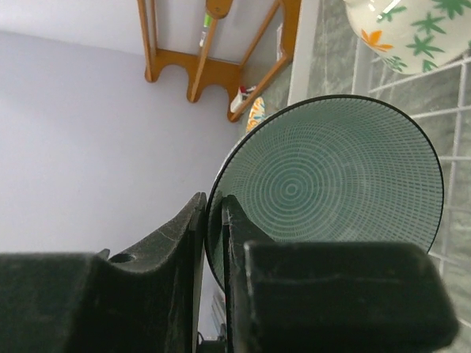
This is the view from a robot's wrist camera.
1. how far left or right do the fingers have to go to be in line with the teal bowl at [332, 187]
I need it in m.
0.059 metres to the right
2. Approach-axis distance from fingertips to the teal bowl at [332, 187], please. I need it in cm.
around 1.2 centimetres
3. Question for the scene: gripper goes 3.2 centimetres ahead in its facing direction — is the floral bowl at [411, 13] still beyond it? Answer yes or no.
yes
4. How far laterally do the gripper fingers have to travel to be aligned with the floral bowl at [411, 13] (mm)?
99 millimetres to the right
